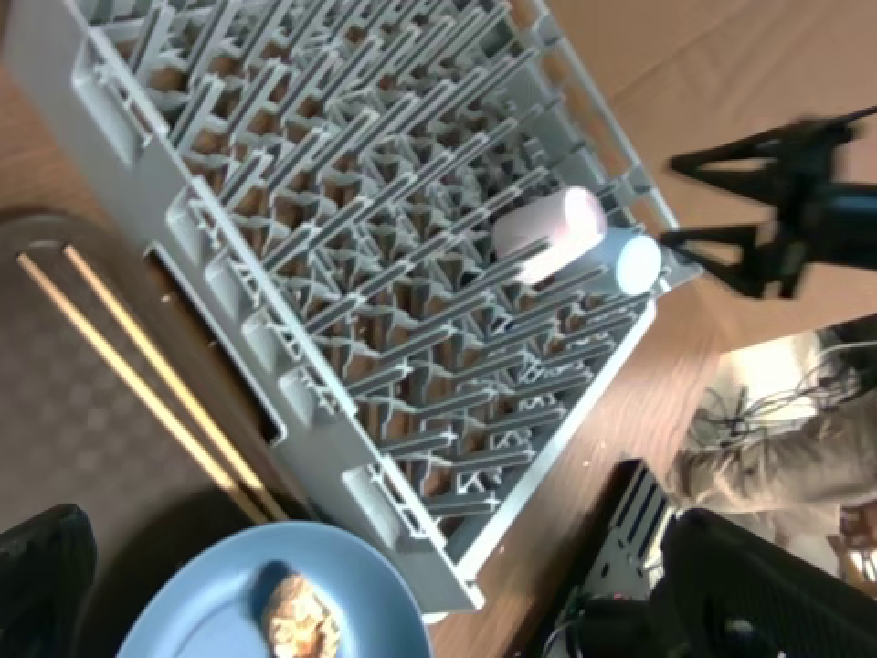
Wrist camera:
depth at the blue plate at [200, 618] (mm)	341
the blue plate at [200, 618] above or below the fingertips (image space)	below
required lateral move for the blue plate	left
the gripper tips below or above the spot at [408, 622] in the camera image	above
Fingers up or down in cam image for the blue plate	down
